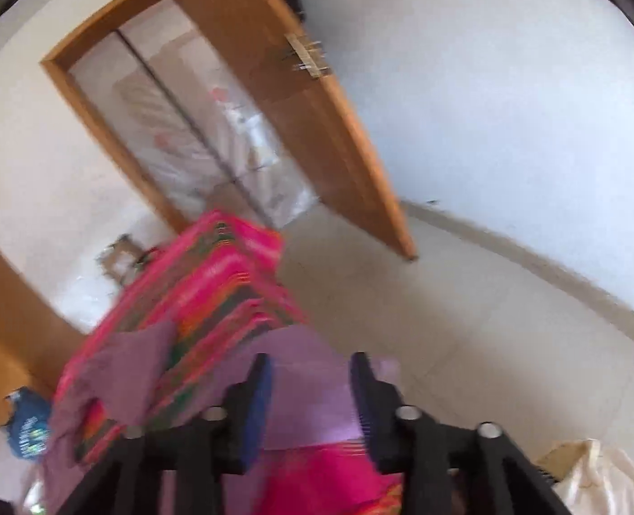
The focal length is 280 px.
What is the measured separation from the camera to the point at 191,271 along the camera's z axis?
0.420 m

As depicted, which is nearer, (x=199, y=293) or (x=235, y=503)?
(x=235, y=503)

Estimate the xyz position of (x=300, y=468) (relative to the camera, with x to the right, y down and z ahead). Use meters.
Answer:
(-0.009, 0.123, 0.129)

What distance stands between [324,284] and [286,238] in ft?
2.008

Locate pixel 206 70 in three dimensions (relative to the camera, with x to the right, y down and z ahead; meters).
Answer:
(-0.668, -1.190, 1.344)

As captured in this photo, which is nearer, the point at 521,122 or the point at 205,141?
the point at 521,122

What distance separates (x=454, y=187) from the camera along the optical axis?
0.965 metres

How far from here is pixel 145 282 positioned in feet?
1.809

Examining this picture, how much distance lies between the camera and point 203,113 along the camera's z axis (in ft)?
4.754

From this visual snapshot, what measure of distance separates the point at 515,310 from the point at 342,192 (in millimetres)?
934

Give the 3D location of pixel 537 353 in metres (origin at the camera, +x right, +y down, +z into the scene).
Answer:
(0.674, 0.264, 0.606)

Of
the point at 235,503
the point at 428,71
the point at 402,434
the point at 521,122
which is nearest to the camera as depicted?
the point at 402,434

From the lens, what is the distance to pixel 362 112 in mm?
1114

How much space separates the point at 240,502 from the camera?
0.115 metres

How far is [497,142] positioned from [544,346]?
0.627 meters

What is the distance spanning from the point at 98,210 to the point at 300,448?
1574mm

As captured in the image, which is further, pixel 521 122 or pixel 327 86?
pixel 327 86

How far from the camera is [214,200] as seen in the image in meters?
1.684

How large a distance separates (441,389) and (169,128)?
1865 mm

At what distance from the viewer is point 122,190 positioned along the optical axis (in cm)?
116.8

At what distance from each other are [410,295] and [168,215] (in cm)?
126.8

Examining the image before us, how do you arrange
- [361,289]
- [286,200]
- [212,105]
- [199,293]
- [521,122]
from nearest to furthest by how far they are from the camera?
1. [199,293]
2. [521,122]
3. [361,289]
4. [212,105]
5. [286,200]

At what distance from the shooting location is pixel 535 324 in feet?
2.190
